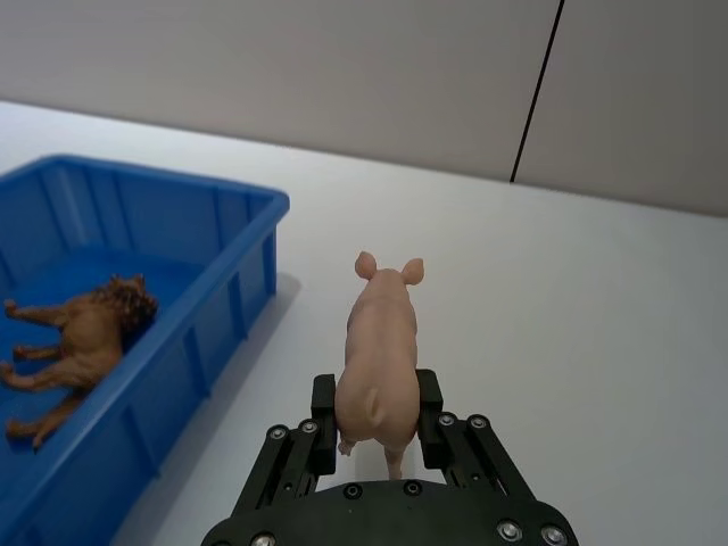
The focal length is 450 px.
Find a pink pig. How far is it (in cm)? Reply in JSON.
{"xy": [380, 342], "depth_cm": 16.5}
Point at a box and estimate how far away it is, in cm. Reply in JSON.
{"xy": [215, 319], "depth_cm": 23.3}
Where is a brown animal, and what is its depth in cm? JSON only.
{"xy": [85, 334], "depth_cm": 22.6}
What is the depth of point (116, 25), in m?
0.521
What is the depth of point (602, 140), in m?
0.480
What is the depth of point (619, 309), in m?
0.340
